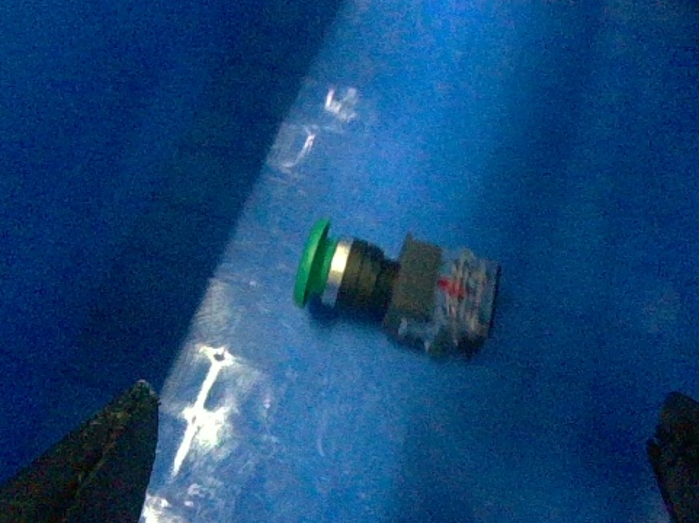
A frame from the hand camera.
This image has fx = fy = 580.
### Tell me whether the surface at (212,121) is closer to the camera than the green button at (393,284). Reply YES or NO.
NO

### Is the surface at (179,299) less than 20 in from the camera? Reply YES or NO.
YES

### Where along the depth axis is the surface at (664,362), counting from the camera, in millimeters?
about 244 mm

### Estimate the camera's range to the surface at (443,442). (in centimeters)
about 22.3 cm

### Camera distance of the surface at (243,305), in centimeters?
about 25.1 cm

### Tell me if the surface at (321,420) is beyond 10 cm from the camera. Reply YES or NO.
YES

